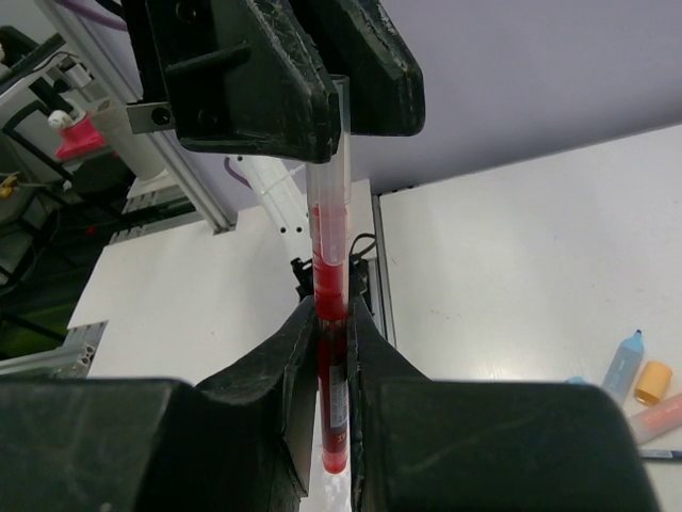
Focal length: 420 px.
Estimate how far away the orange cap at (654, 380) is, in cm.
45.0
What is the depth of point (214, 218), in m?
0.805
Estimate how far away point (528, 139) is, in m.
0.728
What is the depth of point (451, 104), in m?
0.674
